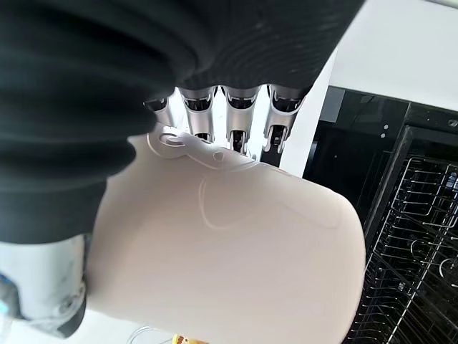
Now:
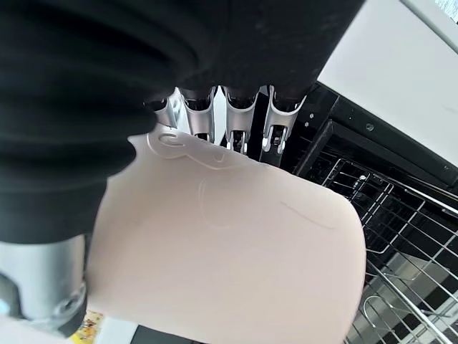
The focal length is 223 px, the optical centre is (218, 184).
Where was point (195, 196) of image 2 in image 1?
moved
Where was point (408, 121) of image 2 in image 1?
out of view
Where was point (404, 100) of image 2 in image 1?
out of view
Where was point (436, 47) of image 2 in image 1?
out of view
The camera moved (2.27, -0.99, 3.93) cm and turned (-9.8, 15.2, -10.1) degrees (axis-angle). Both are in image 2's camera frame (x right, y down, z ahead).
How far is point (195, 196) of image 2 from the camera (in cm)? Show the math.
In image 1: it moved, so can't triangulate
Depth ~ 9.3 cm
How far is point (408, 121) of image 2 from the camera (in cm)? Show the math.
In image 1: out of view, so can't triangulate
Depth ~ 27.1 cm
